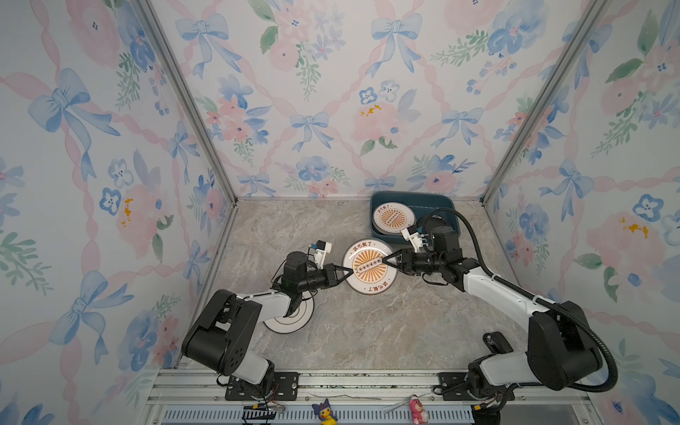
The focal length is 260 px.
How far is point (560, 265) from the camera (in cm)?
83.8
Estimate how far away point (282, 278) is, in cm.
72.2
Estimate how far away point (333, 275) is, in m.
0.781
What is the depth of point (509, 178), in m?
1.113
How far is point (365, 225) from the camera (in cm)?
113.8
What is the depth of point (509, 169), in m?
1.096
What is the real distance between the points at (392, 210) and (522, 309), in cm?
71.9
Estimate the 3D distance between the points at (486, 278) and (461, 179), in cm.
72.0
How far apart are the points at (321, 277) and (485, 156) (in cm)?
84.9
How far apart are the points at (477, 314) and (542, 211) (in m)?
0.426
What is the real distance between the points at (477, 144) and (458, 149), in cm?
7.2
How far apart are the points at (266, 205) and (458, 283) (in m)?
0.880
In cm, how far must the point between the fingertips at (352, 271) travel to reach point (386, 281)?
11.1
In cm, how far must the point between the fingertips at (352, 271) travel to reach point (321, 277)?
11.6
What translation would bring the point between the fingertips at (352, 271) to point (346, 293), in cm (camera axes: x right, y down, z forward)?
-1.7, 9.3, 9.7
